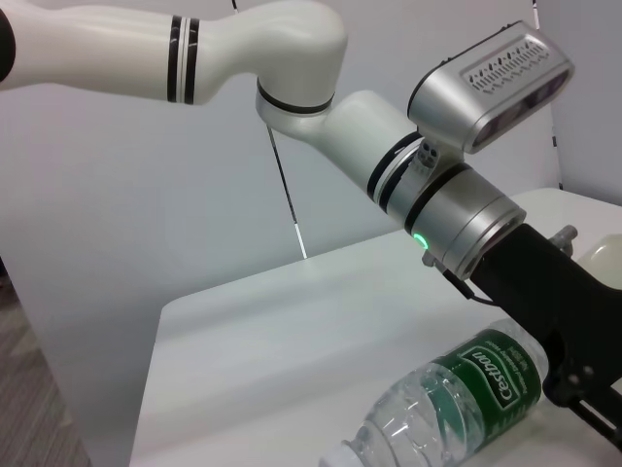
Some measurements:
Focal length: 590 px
The spot at (588,183) lies at roughly 829 mm from the camera.
The spot at (154,28) lies at roughly 377 mm from the camera.
The camera is separated from the spot at (462,407) by 364 mm.
Seen from the camera, of the spot at (17,17) and the spot at (7,426) the further one is the spot at (7,426).
